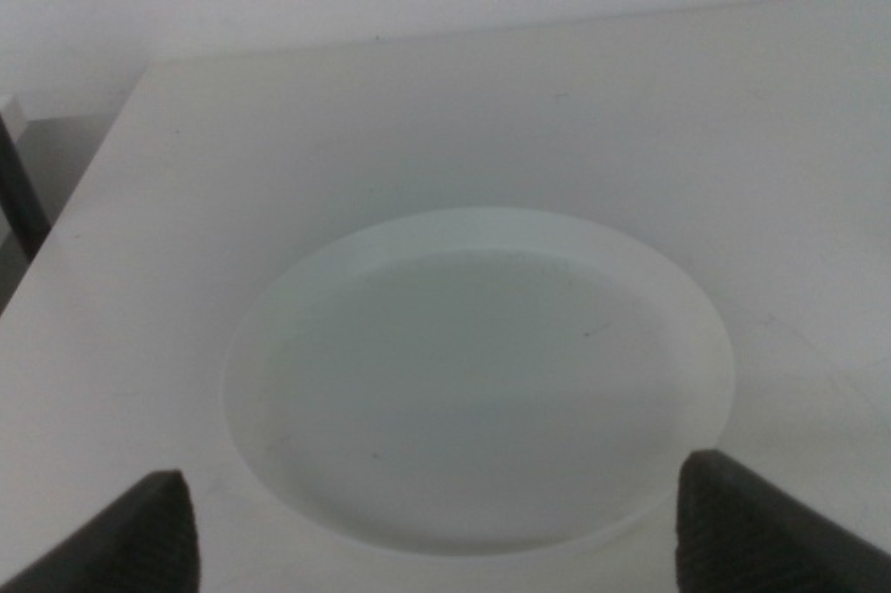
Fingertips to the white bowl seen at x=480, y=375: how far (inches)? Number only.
7.4
